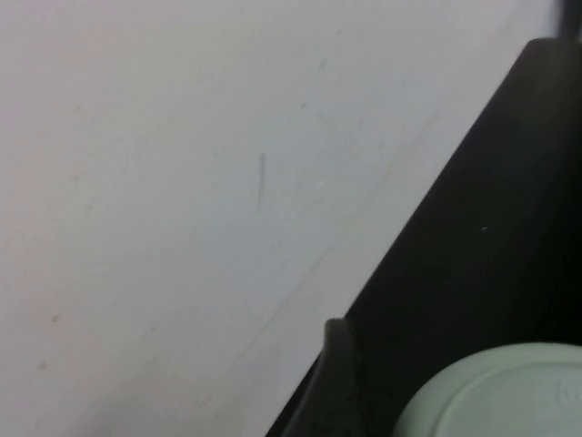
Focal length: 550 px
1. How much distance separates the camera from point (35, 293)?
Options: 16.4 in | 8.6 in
8.6 in
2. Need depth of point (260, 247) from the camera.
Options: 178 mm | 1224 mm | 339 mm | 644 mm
339 mm
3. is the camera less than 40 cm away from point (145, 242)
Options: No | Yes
Yes
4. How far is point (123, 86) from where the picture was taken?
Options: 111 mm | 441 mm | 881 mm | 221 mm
221 mm
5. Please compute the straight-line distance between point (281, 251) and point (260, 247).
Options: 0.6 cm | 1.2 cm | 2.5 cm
2.5 cm
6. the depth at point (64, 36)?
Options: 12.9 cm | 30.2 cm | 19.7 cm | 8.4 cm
19.7 cm
